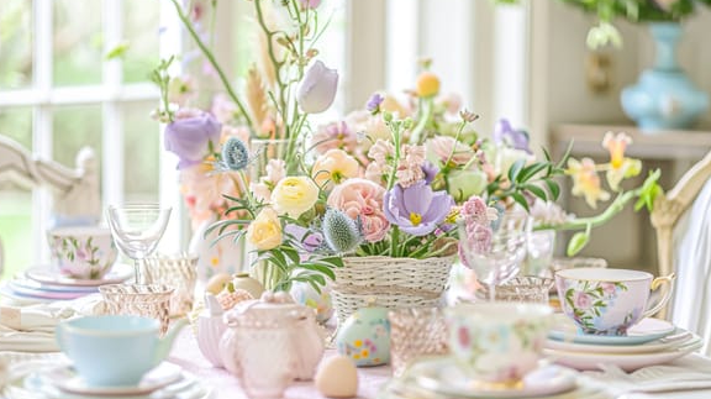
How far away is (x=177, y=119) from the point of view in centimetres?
183

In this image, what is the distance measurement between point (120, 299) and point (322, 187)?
11.3 inches

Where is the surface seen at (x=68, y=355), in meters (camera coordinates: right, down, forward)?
(-0.29, 0.15, 1.22)

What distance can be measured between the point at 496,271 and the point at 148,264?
634 mm

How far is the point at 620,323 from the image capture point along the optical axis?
4.80ft

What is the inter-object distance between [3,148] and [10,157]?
0.02m

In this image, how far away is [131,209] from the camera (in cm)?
161

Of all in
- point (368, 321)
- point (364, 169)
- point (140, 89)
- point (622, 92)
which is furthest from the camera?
point (622, 92)

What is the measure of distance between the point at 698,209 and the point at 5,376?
1.34 meters

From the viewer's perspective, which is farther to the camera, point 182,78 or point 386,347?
point 182,78

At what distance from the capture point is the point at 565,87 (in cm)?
376

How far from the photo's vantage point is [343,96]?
310cm

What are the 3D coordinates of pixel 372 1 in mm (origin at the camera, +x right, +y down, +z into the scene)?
(43, -505, 3126)

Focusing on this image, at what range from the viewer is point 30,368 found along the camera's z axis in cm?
131

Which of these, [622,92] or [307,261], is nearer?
[307,261]

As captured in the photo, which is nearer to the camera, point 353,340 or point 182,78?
point 353,340

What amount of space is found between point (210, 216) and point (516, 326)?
986 millimetres

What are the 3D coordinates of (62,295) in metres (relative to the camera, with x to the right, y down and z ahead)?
(-0.44, 0.14, 1.84)

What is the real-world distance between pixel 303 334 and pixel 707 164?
1096mm

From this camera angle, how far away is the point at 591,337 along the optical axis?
1.46 metres

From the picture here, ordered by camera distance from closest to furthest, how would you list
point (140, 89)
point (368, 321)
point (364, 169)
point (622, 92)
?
point (368, 321)
point (364, 169)
point (140, 89)
point (622, 92)

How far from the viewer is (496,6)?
3473 millimetres

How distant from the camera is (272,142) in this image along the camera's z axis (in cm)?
168
